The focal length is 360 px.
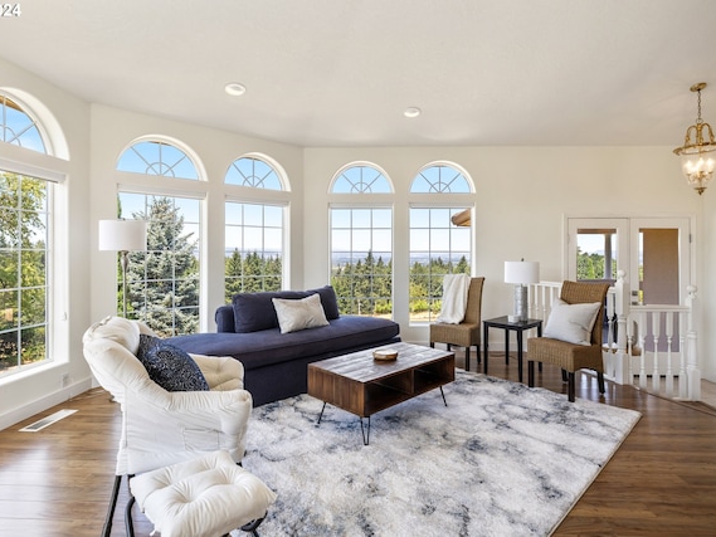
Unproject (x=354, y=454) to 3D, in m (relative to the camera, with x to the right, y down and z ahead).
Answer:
(-0.02, 1.19, 2.33)

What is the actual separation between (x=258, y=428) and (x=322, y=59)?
115 inches

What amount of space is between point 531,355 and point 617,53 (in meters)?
2.65

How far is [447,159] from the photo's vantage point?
5082mm

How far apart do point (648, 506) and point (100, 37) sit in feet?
14.7

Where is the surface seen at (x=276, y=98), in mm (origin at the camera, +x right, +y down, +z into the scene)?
(-813, -1694, 3661)

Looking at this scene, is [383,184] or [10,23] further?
[383,184]

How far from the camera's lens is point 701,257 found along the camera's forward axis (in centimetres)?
478

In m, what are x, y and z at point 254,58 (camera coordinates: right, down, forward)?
(-0.83, -1.69, 2.96)

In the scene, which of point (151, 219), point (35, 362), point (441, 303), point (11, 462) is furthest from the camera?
point (441, 303)

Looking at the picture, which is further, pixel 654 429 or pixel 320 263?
pixel 320 263

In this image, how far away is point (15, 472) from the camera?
2217 mm

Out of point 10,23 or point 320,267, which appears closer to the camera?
point 10,23

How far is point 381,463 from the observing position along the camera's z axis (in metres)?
2.23

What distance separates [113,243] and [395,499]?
293 centimetres

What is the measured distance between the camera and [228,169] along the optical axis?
4601 millimetres

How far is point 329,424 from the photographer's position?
275 cm

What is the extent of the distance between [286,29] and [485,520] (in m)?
3.22

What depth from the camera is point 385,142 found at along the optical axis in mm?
4915

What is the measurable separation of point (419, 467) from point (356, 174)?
157 inches

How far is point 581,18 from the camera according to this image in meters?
2.44

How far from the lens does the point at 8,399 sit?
9.47ft

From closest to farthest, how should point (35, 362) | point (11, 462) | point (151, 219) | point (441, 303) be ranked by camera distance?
1. point (11, 462)
2. point (35, 362)
3. point (151, 219)
4. point (441, 303)
